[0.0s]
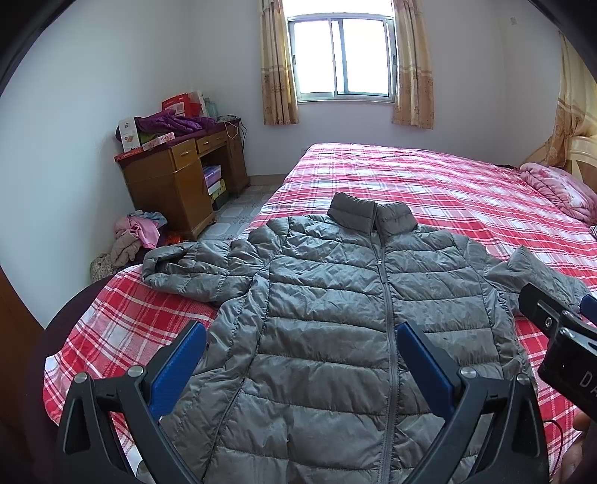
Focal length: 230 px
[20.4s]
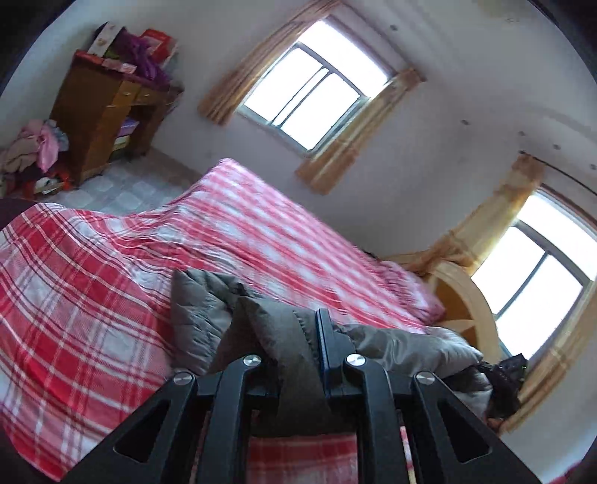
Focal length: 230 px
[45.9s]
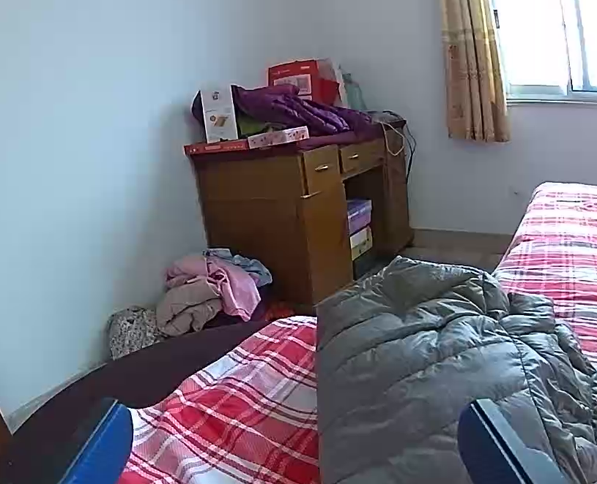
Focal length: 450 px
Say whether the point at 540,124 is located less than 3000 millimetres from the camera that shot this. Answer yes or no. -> yes
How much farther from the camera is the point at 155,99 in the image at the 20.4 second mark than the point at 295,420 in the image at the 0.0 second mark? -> 1055 millimetres
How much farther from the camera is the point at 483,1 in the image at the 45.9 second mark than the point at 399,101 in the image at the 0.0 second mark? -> 426 millimetres
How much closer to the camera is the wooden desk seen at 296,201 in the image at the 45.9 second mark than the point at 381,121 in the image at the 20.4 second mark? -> 278 millimetres
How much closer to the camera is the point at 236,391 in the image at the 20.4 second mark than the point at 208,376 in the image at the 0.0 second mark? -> 166 millimetres
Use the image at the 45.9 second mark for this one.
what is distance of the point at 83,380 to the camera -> 591 millimetres
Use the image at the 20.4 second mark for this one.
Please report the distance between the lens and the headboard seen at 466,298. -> 1530 millimetres
